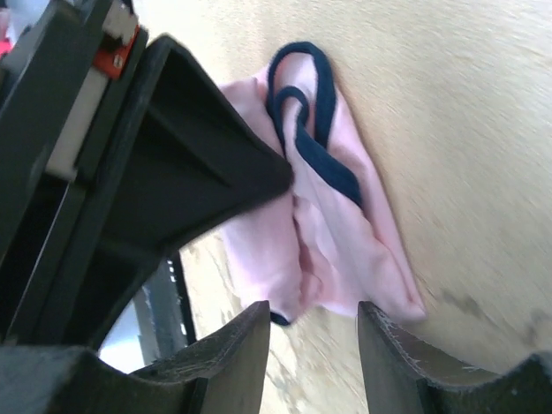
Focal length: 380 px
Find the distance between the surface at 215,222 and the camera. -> 0.139 m
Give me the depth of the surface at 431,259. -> 0.126 m
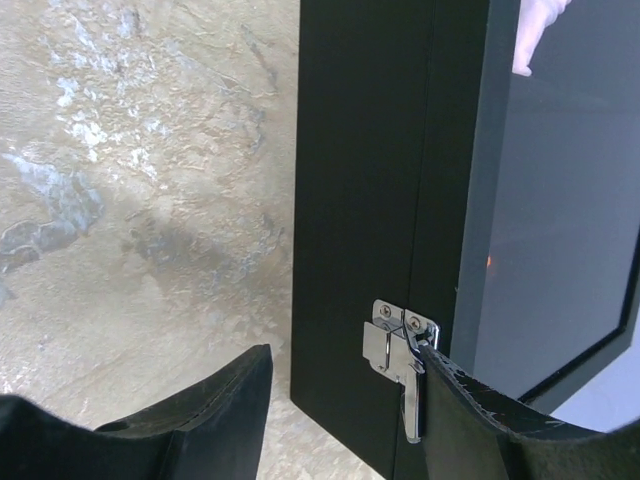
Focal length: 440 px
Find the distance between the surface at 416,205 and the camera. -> 0.153 m
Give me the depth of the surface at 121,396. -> 0.181 m
